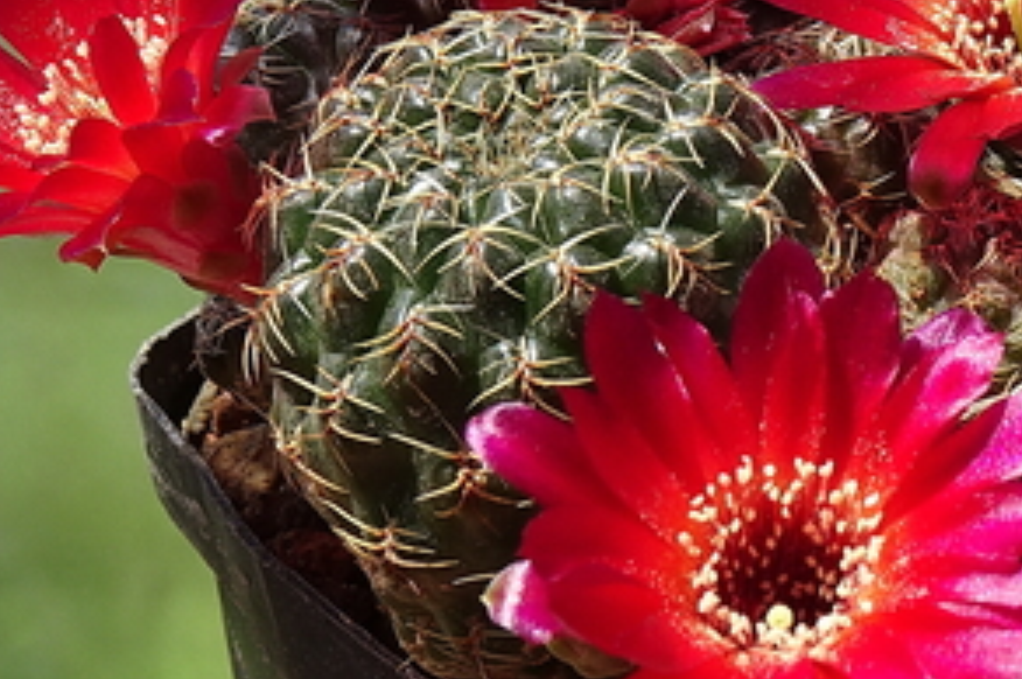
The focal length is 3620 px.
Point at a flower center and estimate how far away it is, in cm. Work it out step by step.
Pixel: (782, 554)
Edges: (698, 603), (880, 498)
Apparent size = sqrt((880 - 698)^2 + (603 - 498)^2) = 210 px
Real size: about 1.4 cm
Distance from the camera = focal length * real size / apparent size = 3620 * 1.4 / 210 = 24.1 cm
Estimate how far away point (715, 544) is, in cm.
23.3
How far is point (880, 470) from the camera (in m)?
0.235
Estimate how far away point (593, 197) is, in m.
0.239
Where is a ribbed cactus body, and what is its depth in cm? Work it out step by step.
Pixel: (495, 278)
Edges: (355, 551), (628, 26)
Apparent size = sqrt((628 - 355)^2 + (551 - 26)^2) = 592 px
Real size: about 3.9 cm
Distance from the camera = focal length * real size / apparent size = 3620 * 3.9 / 592 = 23.8 cm
